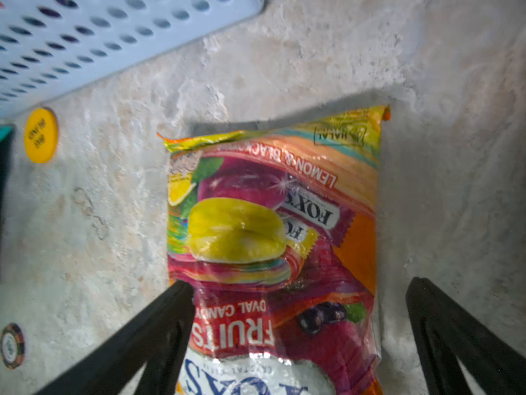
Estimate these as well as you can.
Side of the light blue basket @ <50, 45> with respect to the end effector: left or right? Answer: Left
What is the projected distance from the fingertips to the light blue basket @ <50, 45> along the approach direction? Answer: 10.0 centimeters
